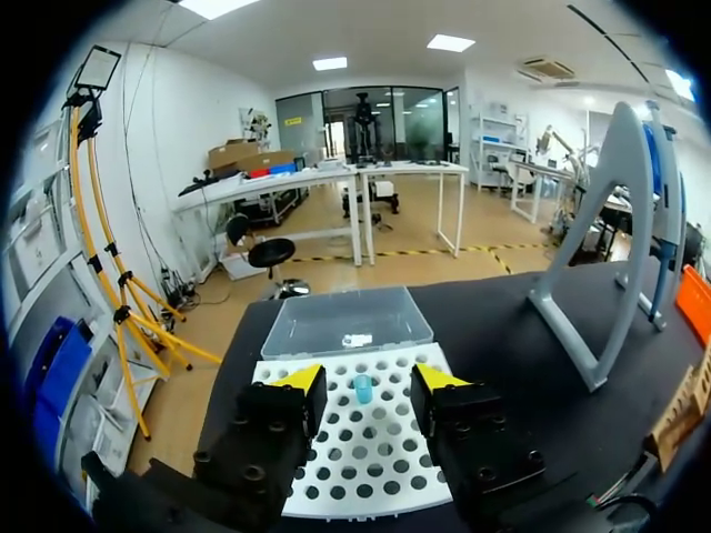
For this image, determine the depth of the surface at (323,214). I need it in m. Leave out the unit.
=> 3.05
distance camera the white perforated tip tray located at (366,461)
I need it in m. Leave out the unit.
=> 0.09
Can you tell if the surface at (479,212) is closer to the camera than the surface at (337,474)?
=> Nope
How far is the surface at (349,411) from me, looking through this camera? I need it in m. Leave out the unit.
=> 0.12
